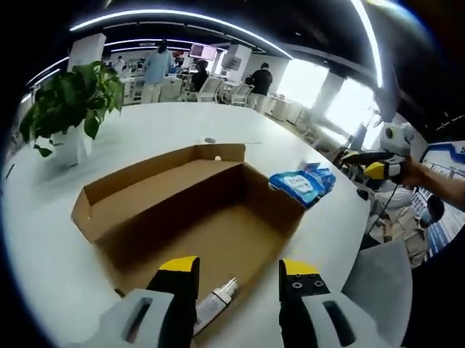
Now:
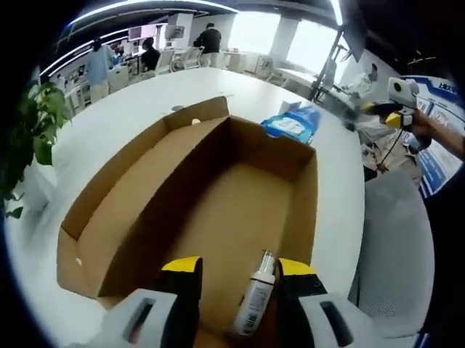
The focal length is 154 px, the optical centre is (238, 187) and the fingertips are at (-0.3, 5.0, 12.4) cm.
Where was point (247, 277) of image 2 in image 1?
[209, 290]
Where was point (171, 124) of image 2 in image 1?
[200, 153]
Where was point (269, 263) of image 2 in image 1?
[231, 287]
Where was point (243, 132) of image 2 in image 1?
[251, 179]
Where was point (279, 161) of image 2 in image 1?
[273, 211]
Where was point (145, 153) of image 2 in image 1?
[170, 168]
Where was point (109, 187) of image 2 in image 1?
[130, 183]
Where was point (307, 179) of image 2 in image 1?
[290, 233]
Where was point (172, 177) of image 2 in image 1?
[177, 196]
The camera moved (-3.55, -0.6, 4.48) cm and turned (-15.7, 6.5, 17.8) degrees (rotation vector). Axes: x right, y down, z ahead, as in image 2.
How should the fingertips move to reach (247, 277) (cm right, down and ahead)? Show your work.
In image 1: (209, 290)
Lens distortion: too large to triangulate
Estimated depth ≈ 17.4 cm
Right of the camera ≈ 1.1 cm
Down from the camera ≈ 11.7 cm
Offset = (right, down, depth) - fingertips = (1.1, 11.7, 17.4) - (-0.3, 5.0, 12.4) = (1.4, 6.7, 5.0) cm
If I closed now, would that point be between the fingertips? no
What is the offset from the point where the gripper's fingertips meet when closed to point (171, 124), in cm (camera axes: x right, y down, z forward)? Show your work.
In image 1: (200, 153)
Lens distortion: too large to triangulate
Estimated depth ≈ 27.3 cm
Right of the camera ≈ -13.7 cm
Down from the camera ≈ -13.0 cm
Offset = (right, down, depth) - fingertips = (-13.7, -13.0, 27.3) - (-0.3, 5.0, 12.4) = (-13.4, -18.0, 14.9) cm
If I closed now, would that point be between the fingertips? no
